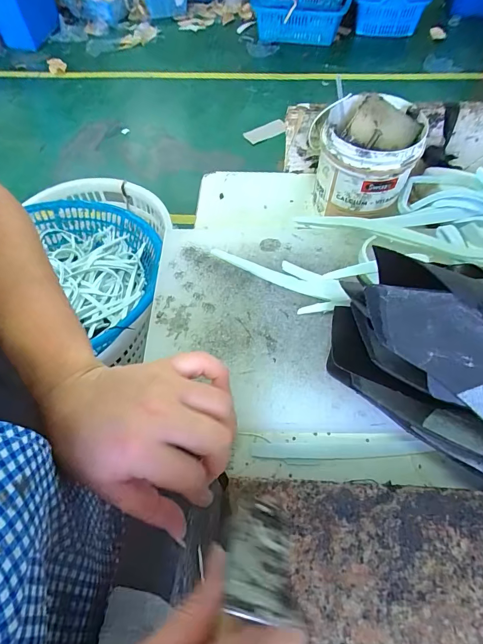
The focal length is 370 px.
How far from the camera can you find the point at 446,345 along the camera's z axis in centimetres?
18.6

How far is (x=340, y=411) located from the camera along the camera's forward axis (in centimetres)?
27.9

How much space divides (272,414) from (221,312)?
99 mm

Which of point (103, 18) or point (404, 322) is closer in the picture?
point (404, 322)

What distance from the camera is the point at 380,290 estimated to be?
0.550ft

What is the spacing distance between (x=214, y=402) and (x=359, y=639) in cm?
15.9

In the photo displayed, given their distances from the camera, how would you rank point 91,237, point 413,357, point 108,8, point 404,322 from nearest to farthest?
point 404,322
point 413,357
point 91,237
point 108,8

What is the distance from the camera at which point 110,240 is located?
1050mm

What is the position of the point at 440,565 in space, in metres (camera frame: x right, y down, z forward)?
(0.124, 0.152, 0.232)

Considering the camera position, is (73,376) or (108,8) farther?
(108,8)

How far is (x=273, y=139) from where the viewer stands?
1635mm

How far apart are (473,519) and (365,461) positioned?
7.4 cm

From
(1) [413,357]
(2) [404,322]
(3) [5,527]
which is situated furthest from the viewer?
(1) [413,357]

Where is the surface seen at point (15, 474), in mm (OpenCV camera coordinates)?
(-100, 67, 163)

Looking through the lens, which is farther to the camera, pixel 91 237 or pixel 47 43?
pixel 47 43

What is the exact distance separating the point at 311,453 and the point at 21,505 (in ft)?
0.657

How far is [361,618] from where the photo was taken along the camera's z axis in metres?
0.219

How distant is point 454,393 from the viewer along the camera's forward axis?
8.28 inches

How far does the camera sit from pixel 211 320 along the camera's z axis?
1.050 ft

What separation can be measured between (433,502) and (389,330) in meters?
0.140

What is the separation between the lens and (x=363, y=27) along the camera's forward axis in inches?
80.82

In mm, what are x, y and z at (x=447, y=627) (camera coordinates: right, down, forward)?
(120, 178, 217)

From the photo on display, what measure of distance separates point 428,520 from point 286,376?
0.436 ft
